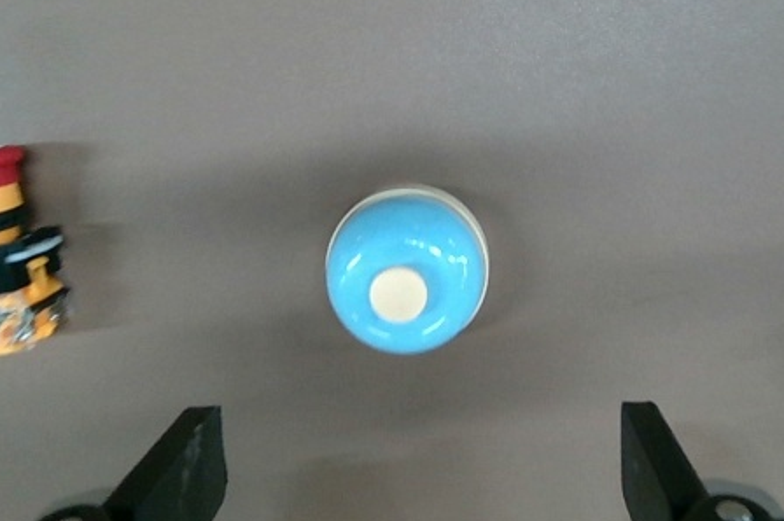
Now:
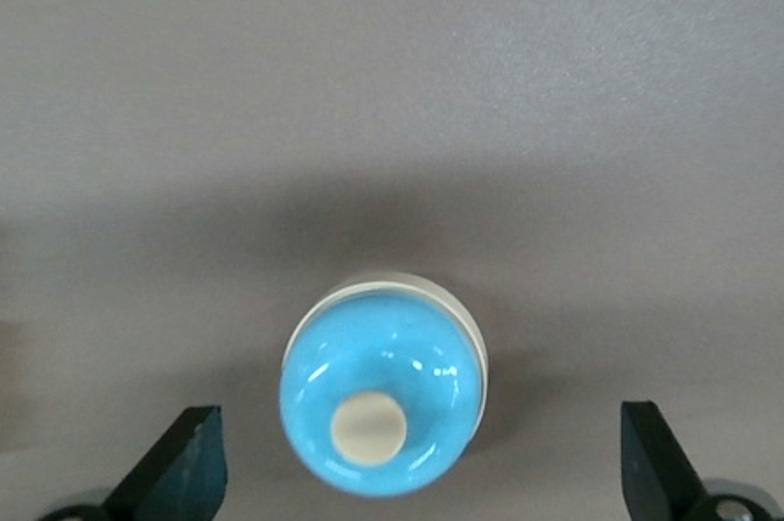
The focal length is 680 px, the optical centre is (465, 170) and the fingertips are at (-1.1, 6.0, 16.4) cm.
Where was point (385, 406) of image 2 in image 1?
[411, 277]
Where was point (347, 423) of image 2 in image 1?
[381, 289]
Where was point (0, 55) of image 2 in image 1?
[95, 8]
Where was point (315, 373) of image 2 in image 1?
[355, 258]
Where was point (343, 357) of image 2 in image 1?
[377, 243]
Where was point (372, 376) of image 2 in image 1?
[400, 256]
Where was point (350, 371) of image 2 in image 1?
[383, 253]
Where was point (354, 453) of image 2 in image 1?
[386, 312]
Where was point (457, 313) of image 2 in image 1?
[466, 219]
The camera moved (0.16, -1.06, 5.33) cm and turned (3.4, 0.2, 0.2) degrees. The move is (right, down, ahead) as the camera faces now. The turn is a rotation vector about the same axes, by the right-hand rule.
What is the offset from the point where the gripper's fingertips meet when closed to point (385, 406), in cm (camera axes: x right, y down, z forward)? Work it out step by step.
Same point in image 1: (411, 277)
Lens distortion: small
With the camera's turn undone = (411, 277) rotated by (-3.4, -0.2, -0.2) degrees = (408, 319)
Parallax in y = 319 − 406 = -87 px
Pixels from centre = 319 − 170 = 149 px
Depth = (focal length × move down − pixels from centre × move ahead) ÷ parallax = (680 × (-1.06) − 149 × 5.33) ÷ (-87) = (-720.8 − 794.17) ÷ (-87) = -1514.97 ÷ (-87) = 17.4 cm
Right of the camera = (x − centre x) × depth ÷ focal length = (385 − 465) × 17.4 ÷ 680 = -2.0 cm
Down from the camera = (y − centre y) × depth ÷ focal length = (406 − 170) × 17.4 ÷ 680 = 6.0 cm
Offset = (right, down, depth) − fingertips = (-2.0, 6.0, 17.4) − (-1.1, 6.0, 16.4) = (-0.9, 0.0, 1.0) cm
Between the fingers? maybe
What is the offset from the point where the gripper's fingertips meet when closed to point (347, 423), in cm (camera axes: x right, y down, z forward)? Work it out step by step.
Same point in image 1: (381, 289)
Lens distortion: small
With the camera's turn undone = (381, 289) rotated by (-3.4, -0.2, -0.2) degrees = (378, 331)
Parallax in y = 331 − 423 = -92 px
Pixels from centre = 331 − 170 = 161 px
Depth = (focal length × move down − pixels from centre × move ahead) ÷ parallax = (680 × (-1.06) − 161 × 5.33) ÷ (-92) = (-720.8 − 858.13) ÷ (-92) = -1578.93 ÷ (-92) = 17.2 cm
Right of the camera = (x − centre x) × depth ÷ focal length = (347 − 465) × 17.2 ÷ 680 = -3.0 cm
Down from the camera = (y − centre y) × depth ÷ focal length = (423 − 170) × 17.2 ÷ 680 = 6.4 cm
Offset = (right, down, depth) − fingertips = (-3.0, 6.4, 17.2) − (-1.1, 6.0, 16.4) = (-1.9, 0.4, 0.8) cm
Between the fingers? maybe
